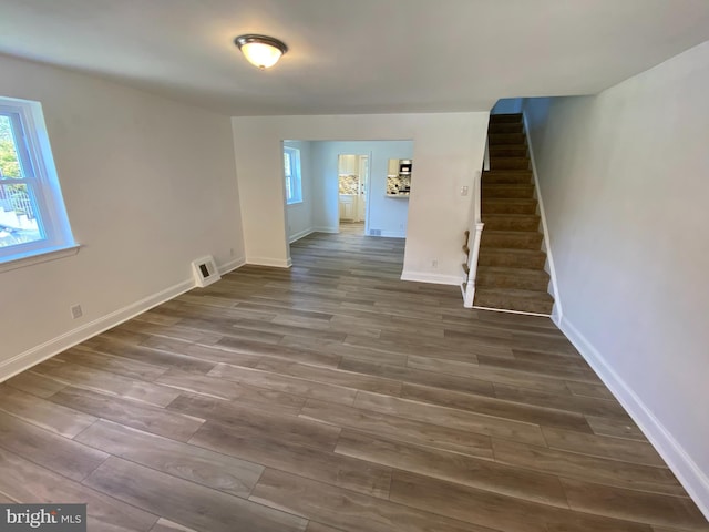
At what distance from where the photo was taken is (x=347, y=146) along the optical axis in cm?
699

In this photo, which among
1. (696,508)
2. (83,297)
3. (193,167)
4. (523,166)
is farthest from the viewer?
(523,166)

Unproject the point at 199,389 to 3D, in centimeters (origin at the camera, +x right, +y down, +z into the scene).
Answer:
(-112, 90, 217)

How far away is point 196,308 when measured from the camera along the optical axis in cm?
343

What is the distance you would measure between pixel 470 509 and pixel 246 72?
10.4ft

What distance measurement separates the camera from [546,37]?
167 centimetres

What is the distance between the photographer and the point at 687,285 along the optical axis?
5.56ft

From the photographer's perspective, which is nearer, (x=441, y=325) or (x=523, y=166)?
(x=441, y=325)

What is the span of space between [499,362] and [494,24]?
237 centimetres

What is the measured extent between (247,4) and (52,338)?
2975 millimetres

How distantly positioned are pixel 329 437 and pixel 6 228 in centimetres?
287

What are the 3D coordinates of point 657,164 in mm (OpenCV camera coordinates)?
(2015, -674, 1987)

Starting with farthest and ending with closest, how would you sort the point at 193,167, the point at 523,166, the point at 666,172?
the point at 523,166 → the point at 193,167 → the point at 666,172

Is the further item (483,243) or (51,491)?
(483,243)

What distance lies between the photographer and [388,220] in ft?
23.8

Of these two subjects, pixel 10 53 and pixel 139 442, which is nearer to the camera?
pixel 139 442

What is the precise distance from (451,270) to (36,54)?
4.51 metres

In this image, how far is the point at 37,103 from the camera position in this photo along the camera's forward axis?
7.55ft

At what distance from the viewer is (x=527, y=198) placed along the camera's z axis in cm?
427

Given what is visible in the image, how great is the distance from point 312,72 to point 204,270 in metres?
2.94

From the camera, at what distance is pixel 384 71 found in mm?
2270

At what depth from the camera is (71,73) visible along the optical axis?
2.46 metres

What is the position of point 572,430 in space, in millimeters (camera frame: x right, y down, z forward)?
(1375, 1039, 1888)
